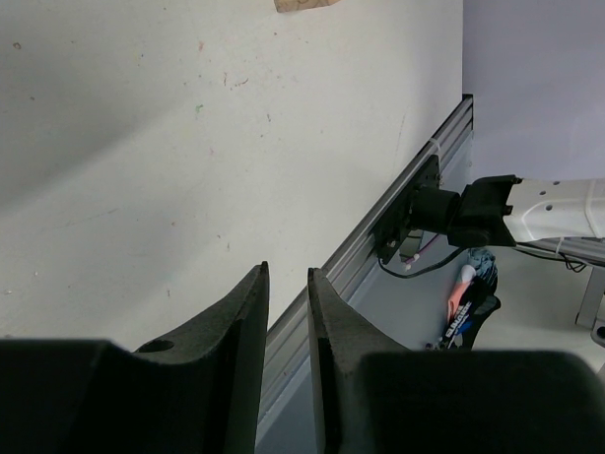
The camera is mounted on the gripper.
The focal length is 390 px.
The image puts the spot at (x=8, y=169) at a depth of 182 millimetres.
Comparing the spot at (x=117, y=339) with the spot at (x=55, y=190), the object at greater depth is the spot at (x=117, y=339).
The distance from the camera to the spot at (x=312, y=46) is 334 millimetres.
